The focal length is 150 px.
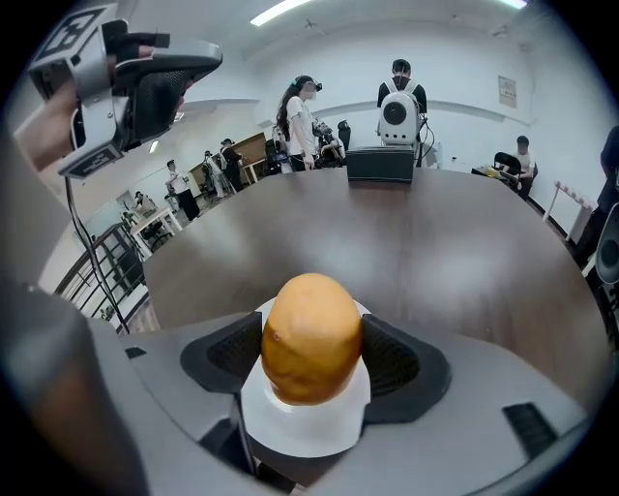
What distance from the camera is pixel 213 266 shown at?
27.8 centimetres

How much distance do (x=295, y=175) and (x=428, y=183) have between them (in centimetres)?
61.8

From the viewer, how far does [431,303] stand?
0.13 metres

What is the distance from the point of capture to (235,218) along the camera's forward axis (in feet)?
1.50

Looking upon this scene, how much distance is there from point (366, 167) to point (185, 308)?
1.907 ft

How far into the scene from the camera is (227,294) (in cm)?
21.3

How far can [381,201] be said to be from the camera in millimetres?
332

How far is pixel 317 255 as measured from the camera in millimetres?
240

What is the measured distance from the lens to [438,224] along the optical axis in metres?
0.23

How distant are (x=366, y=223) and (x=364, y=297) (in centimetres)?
16.1

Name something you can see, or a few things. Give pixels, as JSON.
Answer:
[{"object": "orange-yellow fruit", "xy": [312, 337]}]

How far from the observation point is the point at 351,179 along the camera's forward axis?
481mm

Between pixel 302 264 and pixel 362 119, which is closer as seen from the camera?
pixel 302 264

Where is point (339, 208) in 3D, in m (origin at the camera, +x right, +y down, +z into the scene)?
(0.071, -0.086, 0.346)

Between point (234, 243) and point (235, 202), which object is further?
point (235, 202)

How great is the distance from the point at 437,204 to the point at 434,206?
1.6 cm

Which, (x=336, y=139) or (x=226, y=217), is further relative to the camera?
(x=336, y=139)

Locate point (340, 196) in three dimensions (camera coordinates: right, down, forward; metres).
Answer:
(0.086, -0.136, 0.401)
